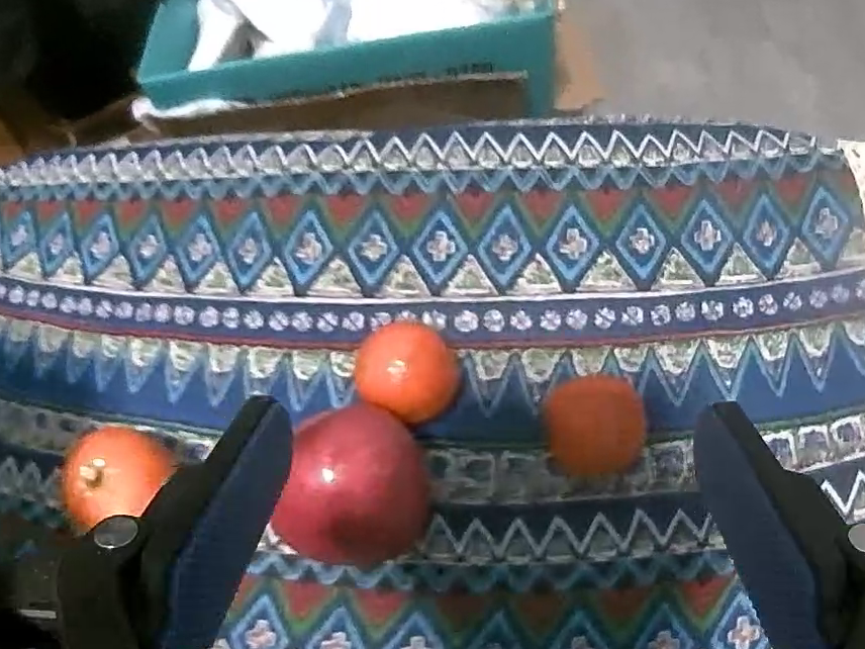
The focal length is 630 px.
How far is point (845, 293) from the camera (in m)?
0.290
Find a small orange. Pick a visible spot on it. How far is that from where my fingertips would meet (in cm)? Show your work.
Where the fingertips would meet: pixel (495, 419), depth ~ 12.9 cm
Small orange: pixel (595, 424), depth ~ 24.6 cm
Forward = object depth - fingertip depth = 24.6 - 12.9 = 11.7 cm
Right of the fingertips ~ 4.2 cm
Down from the fingertips ~ 3.6 cm
Straight-line distance = sqrt(forward**2 + right**2 + down**2) = sqrt(11.7**2 + 4.2**2 + 3.6**2) = 12.9 cm
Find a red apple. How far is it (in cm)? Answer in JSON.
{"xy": [353, 484], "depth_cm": 21.4}
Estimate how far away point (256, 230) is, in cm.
33.5
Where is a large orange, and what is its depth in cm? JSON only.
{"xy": [115, 474], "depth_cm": 22.4}
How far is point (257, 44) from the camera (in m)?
0.512
